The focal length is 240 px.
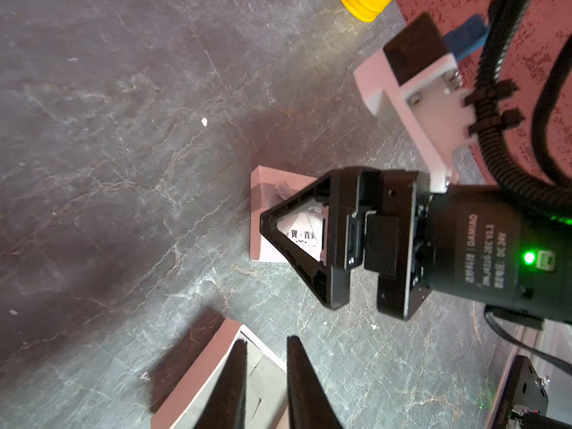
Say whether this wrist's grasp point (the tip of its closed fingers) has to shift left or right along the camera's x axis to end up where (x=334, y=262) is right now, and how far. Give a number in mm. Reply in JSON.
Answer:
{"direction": "right", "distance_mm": 30}

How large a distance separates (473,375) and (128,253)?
409mm

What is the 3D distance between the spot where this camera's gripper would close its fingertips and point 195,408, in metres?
0.088

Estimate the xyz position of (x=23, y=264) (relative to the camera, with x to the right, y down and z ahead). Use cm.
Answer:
(-15.1, 2.7, 12.7)

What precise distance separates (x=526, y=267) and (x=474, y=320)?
0.314m

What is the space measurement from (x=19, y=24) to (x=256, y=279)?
23.8cm

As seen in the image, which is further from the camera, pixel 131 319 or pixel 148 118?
pixel 148 118

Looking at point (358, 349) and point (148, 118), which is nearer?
point (148, 118)

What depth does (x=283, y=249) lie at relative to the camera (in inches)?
6.13

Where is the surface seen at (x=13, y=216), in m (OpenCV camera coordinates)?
(-0.160, 0.001, 0.128)

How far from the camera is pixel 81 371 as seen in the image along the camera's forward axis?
0.131 meters

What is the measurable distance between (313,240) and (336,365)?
0.353 feet

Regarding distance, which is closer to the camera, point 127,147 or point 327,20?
point 127,147

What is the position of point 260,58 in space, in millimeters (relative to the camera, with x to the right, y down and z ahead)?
(-28, -156, 255)

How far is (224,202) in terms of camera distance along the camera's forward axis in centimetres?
19.9

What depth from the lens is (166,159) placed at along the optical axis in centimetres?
18.2

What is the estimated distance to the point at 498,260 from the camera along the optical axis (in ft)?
0.354

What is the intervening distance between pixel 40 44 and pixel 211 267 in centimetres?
18.8

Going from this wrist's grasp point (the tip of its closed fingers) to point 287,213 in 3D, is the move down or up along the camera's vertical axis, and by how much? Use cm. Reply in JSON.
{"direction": "up", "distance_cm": 5.1}

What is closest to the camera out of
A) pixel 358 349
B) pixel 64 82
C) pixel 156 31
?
pixel 64 82

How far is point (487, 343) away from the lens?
0.352 meters

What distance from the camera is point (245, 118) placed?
22.9 cm

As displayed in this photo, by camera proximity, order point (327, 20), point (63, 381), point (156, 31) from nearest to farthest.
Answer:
point (63, 381) < point (156, 31) < point (327, 20)

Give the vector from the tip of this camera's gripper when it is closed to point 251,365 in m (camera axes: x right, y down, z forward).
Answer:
(-0.017, 0.050, 0.073)

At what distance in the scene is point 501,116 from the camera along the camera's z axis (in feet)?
0.362

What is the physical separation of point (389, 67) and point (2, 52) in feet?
0.791

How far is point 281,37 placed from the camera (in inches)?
10.97
